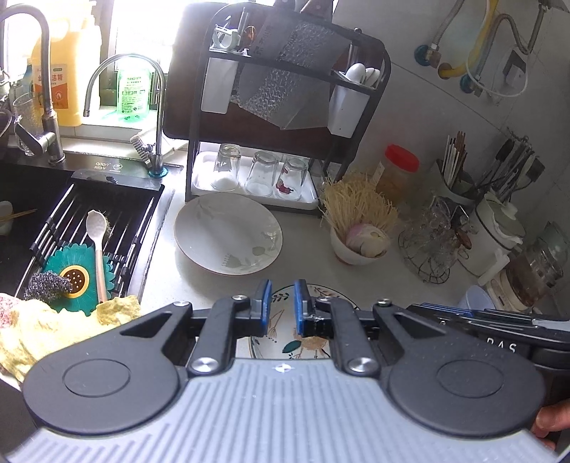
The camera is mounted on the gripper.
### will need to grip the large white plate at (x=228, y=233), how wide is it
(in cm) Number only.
18.8

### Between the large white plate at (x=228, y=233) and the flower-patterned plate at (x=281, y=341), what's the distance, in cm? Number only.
21.8

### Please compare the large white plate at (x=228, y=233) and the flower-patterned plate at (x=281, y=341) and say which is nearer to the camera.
flower-patterned plate

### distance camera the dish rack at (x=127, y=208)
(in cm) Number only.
52.0

